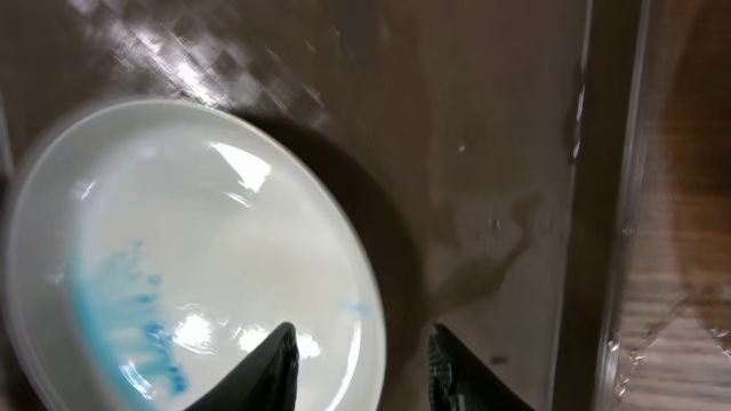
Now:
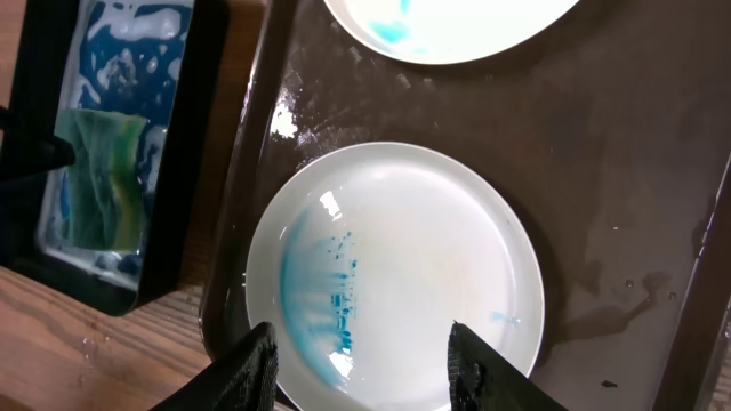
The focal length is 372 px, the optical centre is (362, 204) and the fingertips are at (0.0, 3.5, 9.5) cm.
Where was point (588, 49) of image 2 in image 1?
out of view
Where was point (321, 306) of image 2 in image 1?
[134, 343]
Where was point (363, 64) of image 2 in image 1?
out of view
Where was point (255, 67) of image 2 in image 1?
out of view
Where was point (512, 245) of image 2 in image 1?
[328, 213]
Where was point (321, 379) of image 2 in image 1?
out of view
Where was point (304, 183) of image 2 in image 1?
[51, 184]
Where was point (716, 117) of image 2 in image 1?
out of view
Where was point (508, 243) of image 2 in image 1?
[325, 211]
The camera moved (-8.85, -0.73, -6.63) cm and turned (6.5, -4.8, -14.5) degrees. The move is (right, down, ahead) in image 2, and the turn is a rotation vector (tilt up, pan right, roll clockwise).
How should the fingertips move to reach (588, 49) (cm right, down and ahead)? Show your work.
Same point in image 1: out of view, so can't triangulate
Estimated depth ≈ 20.9 cm
Right of the camera ≈ 12.9 cm
Down from the camera ≈ -8.8 cm
From the fingertips = (right, down, depth) - fingertips = (12.9, -8.8, 20.9) - (0.0, 3.5, 9.5) = (12.9, -12.3, 11.4) cm
Between the fingers? no
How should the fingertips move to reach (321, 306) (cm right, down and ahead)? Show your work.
Same point in image 1: (134, 343)
Lens distortion: small
Without the rotation = (134, 343) rotated by (-6.5, 4.8, 14.5) degrees = (135, 326)
Disparity in x = 135 - 321 = -186 px
Pixels from centre = 135 - 362 = -227 px
Depth = (focal length × move right - pixels from centre × move ahead) / disparity = (372 × (-8.85) - (-227) × (-6.63)) / (-186) = (-3292.2 - 1505.01) / (-186) = -4797.21 / (-186) = 25.8 cm
Right of the camera = (x - centre x) × depth / focal length = (321 - 362) × 25.8 / 372 = -2.8 cm
Down from the camera = (y - centre y) × depth / focal length = (306 - 204) × 25.8 / 372 = 7.1 cm
From the fingertips = (right, down, depth) - fingertips = (-2.8, 7.1, 25.8) - (0.0, 3.5, 9.5) = (-2.8, 3.6, 16.3) cm
Between the fingers? no
